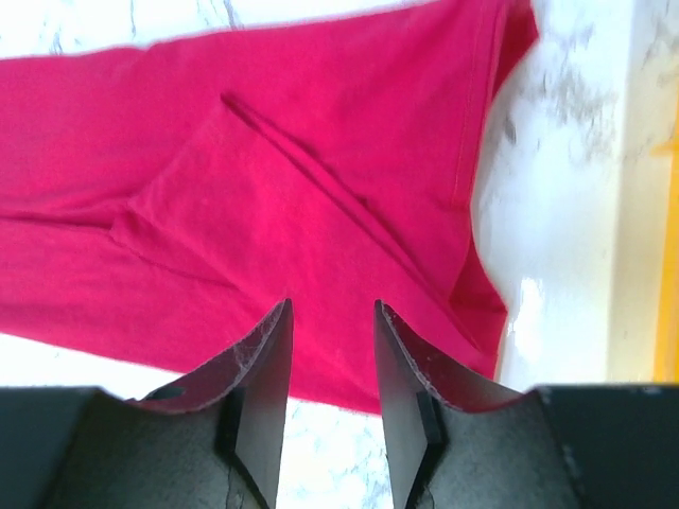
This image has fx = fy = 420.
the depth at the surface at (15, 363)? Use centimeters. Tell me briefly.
34 cm.

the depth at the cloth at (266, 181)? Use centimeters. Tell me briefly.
23 cm.

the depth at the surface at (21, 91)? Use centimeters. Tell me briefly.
31 cm.

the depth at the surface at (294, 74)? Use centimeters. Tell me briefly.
22 cm.

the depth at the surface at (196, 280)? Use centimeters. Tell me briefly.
26 cm.

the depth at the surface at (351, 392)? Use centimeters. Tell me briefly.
23 cm.

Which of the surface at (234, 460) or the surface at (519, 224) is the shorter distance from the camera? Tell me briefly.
The nearer one is the surface at (234, 460).

